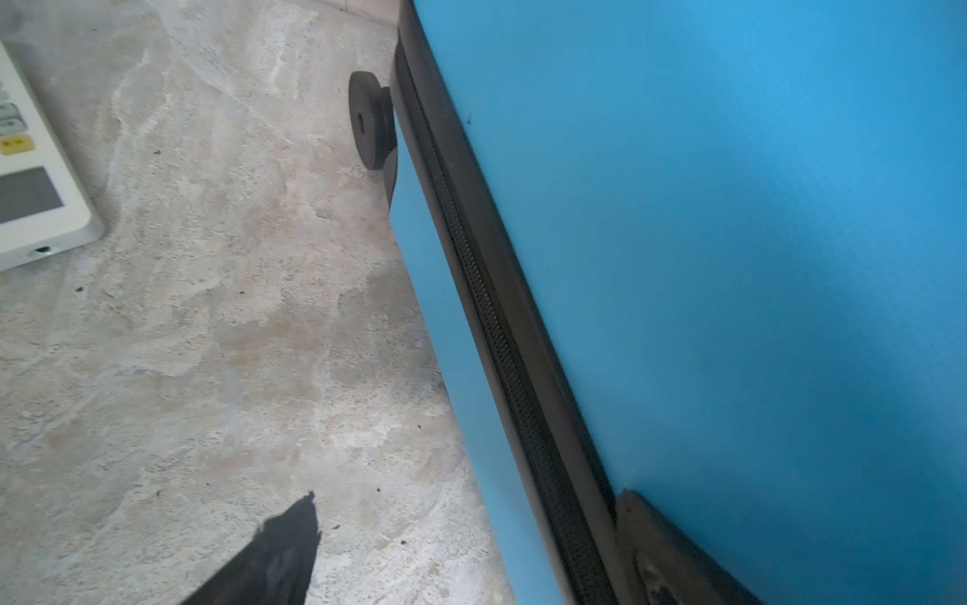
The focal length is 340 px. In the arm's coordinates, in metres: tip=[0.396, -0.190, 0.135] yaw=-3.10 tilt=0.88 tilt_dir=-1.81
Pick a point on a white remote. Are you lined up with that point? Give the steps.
White remote: at (72, 223)
Where the gripper would land if it went straight down: (398, 487)
Offset right in the picture ≈ -0.183 m
Offset up in the picture ≈ 0.126 m
Picture right, in the arm's axes = (cos(yaw), sin(yaw)) = (cos(-3.10), sin(-3.10)) = (-0.999, -0.042)
Picture up, in the arm's axes = (-sin(yaw), cos(yaw)) = (0.042, -0.999)
Move = offset right * picture right + offset up * picture up = -0.183 * (-0.999, -0.042) + 0.126 * (0.042, -0.999) = (0.188, -0.118) m
New position = tip + move = (0.396, -0.190) + (0.188, -0.118) = (0.584, -0.308) m
Distance to move = sqrt(0.188^2 + (-0.118)^2) = 0.222 m
Lined up (within 0.02 m)? 0.222 >= 0.02, so no
